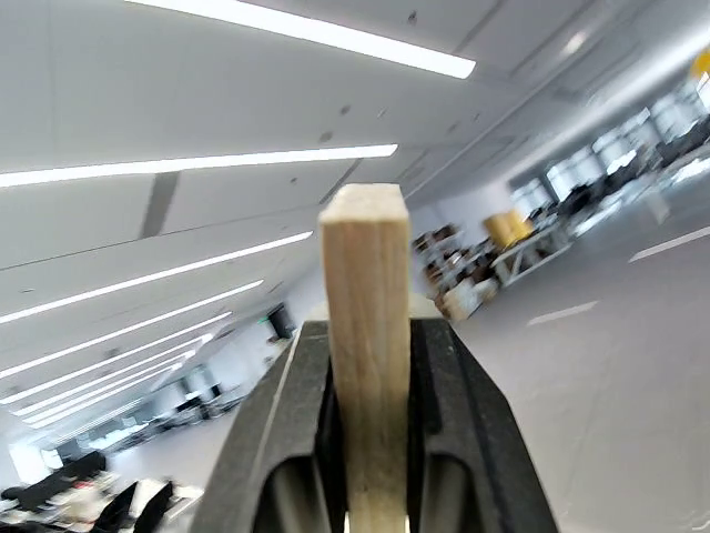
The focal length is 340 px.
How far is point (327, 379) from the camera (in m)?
0.07
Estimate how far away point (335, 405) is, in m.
0.07
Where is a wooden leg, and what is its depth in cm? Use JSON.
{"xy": [364, 254], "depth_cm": 5.8}
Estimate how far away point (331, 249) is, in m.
0.06
